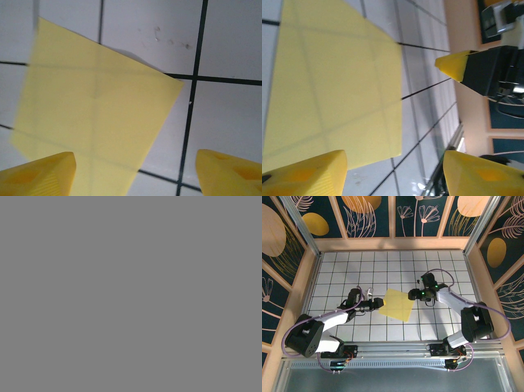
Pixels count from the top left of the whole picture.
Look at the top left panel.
Please tell me the depth of the black grid lines seen at 188,118 as seen from the camera.
Answer:
approximately 14.4 cm
Tell me the distance from the camera to the spot at pixel 22,154.
Answer:
approximately 24.3 cm
The spot at pixel 136,91 and the spot at pixel 44,133: which is further from the camera?
Answer:
the spot at pixel 44,133
The spot at pixel 157,147 — depth?
Answer:
approximately 15.8 cm
